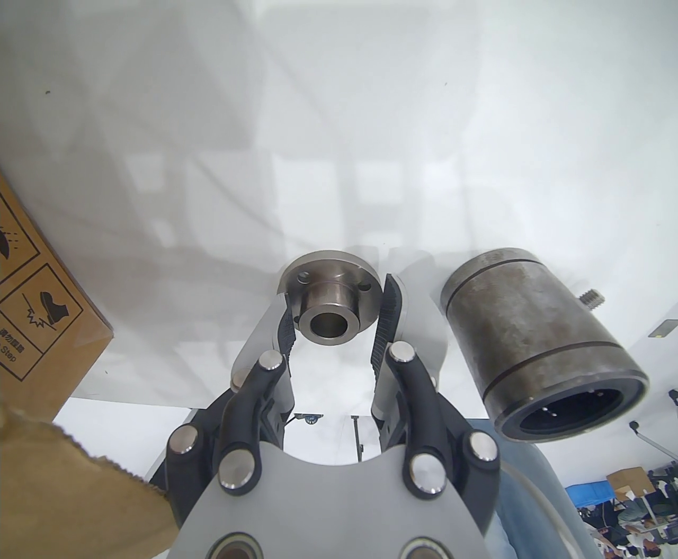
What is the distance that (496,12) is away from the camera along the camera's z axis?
10.4cm

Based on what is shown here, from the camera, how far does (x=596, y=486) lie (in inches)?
83.29

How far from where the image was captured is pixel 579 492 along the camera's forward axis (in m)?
2.12

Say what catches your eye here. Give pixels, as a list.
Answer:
- flanged steel hub (330, 300)
- desk (371, 133)
- steel sleeve (536, 343)
- cardboard box (37, 276)
